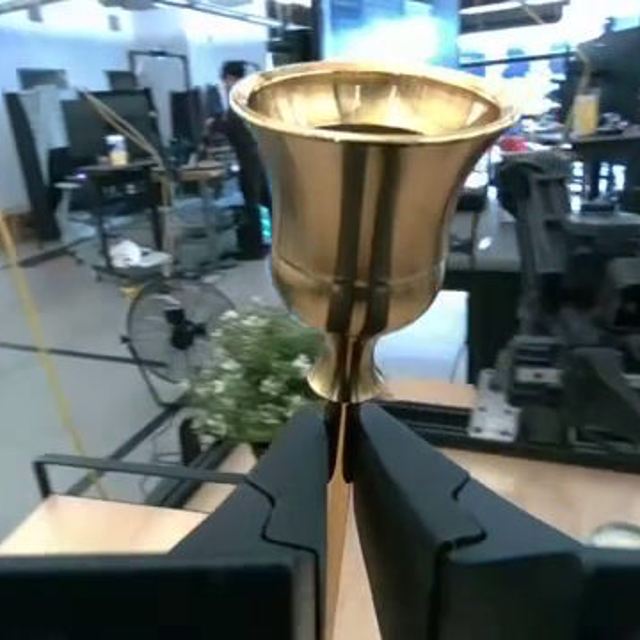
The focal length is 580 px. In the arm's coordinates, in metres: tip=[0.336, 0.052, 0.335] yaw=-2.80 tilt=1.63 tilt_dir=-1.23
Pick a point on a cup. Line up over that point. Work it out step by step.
Cup: pixel (365, 160)
Where the gripper would land: (329, 426)
Offset right in the picture: about 0.004 m
Offset up in the picture: about -0.024 m, after correcting for the viewing angle (in raw pixels, the point is above the landing spot)
Picture right, in the arm's axes = (cos(yaw), sin(yaw)) = (cos(-2.80), sin(-2.80)) = (-0.942, -0.335)
Picture up, in the arm's axes = (-sin(yaw), cos(yaw)) = (0.335, -0.942)
Move = offset right * picture right + offset up * picture up = 0.004 * (-0.942, -0.335) + (-0.024) * (0.335, -0.942) = (-0.012, 0.021) m
Goal = tip + move = (0.336, 0.052) + (-0.012, 0.021) = (0.324, 0.073) m
Length of the move = sqrt((-0.012)^2 + 0.021^2) = 0.024 m
Already lined up (within 0.02 m)? 0.024 >= 0.02, so no
